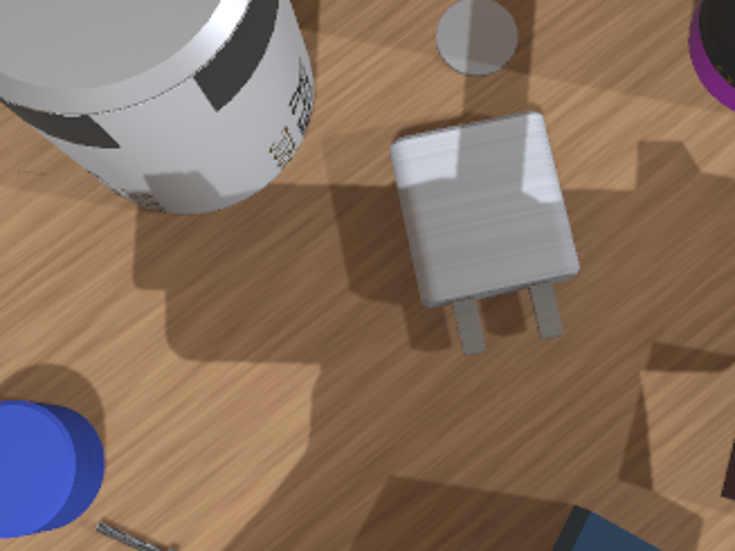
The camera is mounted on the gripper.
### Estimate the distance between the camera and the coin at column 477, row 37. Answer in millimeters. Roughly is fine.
338

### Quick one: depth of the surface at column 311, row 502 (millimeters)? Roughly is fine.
323

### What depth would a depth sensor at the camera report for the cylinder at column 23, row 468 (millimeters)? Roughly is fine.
300

